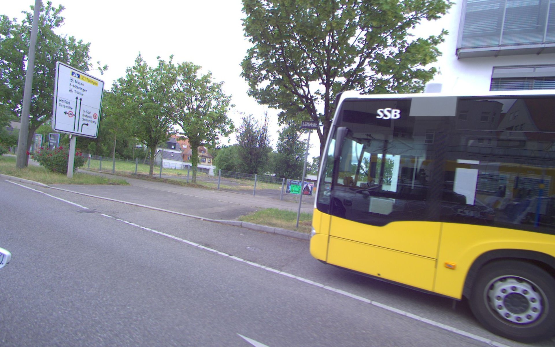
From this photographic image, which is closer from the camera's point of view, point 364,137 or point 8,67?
point 364,137

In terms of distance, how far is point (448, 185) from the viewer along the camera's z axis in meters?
3.64

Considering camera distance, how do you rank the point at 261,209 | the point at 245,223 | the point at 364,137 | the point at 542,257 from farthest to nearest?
the point at 261,209 → the point at 245,223 → the point at 364,137 → the point at 542,257

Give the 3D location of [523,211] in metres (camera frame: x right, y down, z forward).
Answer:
(2.92, 0.35, 3.41)

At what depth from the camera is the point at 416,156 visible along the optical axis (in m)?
3.96

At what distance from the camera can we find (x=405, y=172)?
20.4 ft

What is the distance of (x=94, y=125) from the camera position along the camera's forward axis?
1523 cm

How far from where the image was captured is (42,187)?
11428mm

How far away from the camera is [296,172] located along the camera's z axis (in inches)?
1635

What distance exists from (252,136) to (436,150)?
39.3 meters

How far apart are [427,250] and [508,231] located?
35.6 inches

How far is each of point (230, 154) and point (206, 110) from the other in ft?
99.4

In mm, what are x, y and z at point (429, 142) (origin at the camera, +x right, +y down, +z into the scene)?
(1990, -492, 3776)

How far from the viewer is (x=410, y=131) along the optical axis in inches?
154

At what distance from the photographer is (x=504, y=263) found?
341 centimetres

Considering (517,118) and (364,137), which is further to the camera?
(364,137)

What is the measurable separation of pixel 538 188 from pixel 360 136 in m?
2.30

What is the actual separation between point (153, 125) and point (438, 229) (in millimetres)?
19187

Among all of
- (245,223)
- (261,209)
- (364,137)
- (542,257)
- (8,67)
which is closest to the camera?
(542,257)

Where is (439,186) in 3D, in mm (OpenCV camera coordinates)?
(2073, 58, 3681)

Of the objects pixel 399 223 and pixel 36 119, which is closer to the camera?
pixel 399 223

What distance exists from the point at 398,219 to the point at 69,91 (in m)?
15.6

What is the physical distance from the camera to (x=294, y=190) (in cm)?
1484
